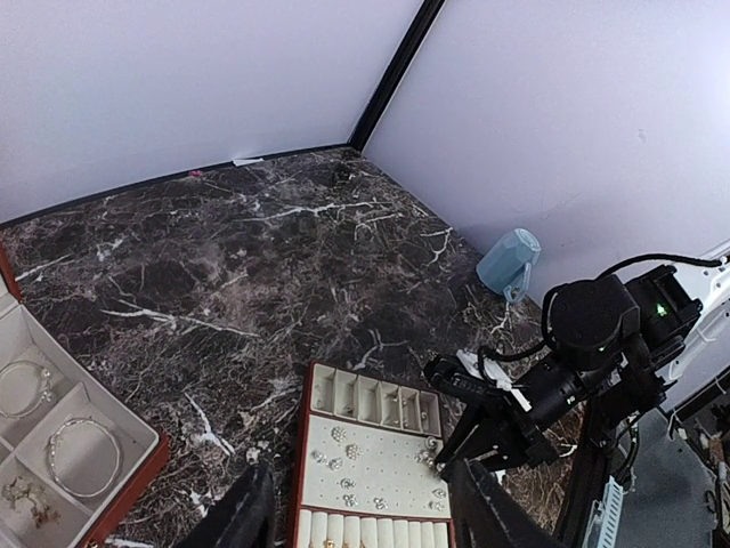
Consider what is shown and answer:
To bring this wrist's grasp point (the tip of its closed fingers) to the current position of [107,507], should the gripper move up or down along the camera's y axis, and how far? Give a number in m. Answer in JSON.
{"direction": "down", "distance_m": 0.097}

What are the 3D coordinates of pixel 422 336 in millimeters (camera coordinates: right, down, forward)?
(91, 82, 521)

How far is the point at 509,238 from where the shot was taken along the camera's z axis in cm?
64.9

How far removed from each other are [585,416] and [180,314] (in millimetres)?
625

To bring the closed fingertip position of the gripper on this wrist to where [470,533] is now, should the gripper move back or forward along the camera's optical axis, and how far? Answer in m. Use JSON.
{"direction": "back", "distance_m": 0.023}

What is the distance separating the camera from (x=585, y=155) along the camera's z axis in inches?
25.26

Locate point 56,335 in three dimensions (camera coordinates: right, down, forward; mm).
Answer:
(-283, 56, 293)

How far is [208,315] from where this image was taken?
39.5 cm

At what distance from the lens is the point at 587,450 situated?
49.2cm

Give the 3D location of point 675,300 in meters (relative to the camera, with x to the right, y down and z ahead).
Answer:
(0.296, 0.023, 0.277)

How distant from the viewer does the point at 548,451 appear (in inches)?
11.28

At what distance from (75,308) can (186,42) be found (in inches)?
13.68

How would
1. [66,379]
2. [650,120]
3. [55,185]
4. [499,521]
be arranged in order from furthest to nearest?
1. [650,120]
2. [55,185]
3. [66,379]
4. [499,521]

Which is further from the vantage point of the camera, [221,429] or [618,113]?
[618,113]

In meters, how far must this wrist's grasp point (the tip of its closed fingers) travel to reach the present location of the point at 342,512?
0.244

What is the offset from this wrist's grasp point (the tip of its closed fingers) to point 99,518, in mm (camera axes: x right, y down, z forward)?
(-167, 102, 88)

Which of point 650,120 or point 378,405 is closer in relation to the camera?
point 378,405

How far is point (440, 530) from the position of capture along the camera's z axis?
0.308 m

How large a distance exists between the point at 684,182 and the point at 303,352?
2.377 ft

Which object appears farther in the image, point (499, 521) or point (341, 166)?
point (341, 166)

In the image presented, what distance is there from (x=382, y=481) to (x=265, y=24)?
0.595 meters

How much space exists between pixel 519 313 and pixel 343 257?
348 mm

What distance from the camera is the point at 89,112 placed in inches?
14.48

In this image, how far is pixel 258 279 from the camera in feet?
1.517

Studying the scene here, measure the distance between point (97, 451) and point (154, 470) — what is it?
5.4 centimetres

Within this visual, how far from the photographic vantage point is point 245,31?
1.522 feet

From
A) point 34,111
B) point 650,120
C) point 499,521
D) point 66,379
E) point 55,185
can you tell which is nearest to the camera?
point 499,521
